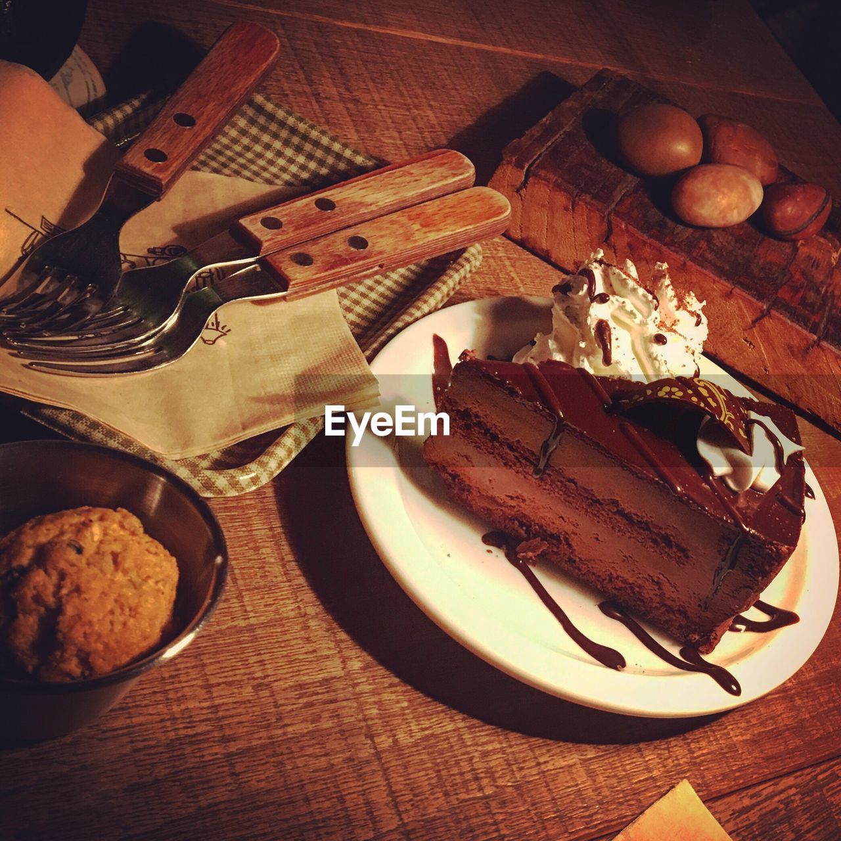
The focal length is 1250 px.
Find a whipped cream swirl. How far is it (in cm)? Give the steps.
Location: (621, 324)
Endpoints: (552, 320), (705, 330)
Size in the image = √((705 - 552)² + (330 - 320)²) = 153 px
Physical size ≈ 5.6 cm
Distance = focal length · physical size / size in the image = 1250 · 5.6 / 153 = 45.8 cm
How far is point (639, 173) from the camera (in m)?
0.54
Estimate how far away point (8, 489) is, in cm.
34.8
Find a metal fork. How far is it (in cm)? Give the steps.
Location: (314, 271)
Endpoints: (38, 368), (502, 197)
Size in the image = √((502 - 38)² + (368 - 197)²) = 495 px
Physical size ≈ 17.1 cm
Distance = focal length · physical size / size in the image = 1250 · 17.1 / 495 = 43.2 cm
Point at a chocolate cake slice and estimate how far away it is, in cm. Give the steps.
Location: (619, 489)
Endpoints: (437, 398), (780, 566)
Size in the image = √((780 - 437)² + (566 - 398)²) = 382 px
Physical size ≈ 13.2 cm
Distance = focal length · physical size / size in the image = 1250 · 13.2 / 382 = 43.2 cm
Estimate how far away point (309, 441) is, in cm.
42.3
